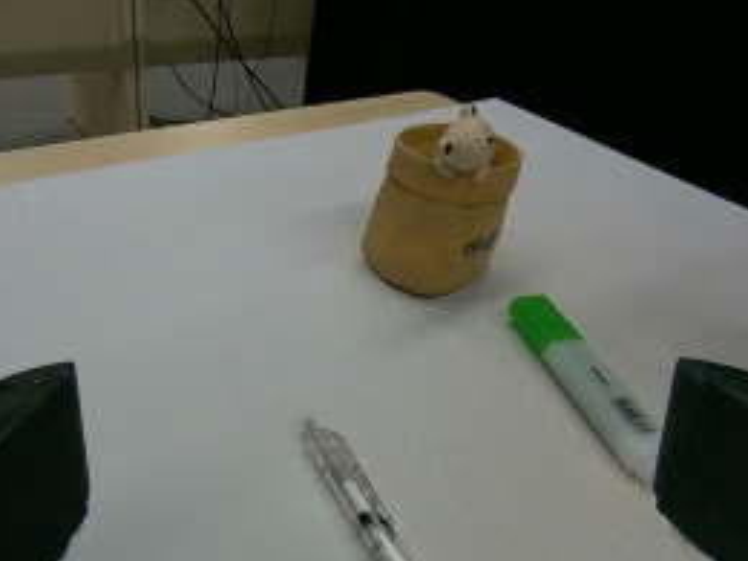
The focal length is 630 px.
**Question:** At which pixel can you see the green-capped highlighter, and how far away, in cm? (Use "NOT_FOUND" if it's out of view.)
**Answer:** (585, 381), 29.7 centimetres

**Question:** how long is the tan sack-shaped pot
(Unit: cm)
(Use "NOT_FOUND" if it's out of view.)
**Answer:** approximately 10.3 centimetres

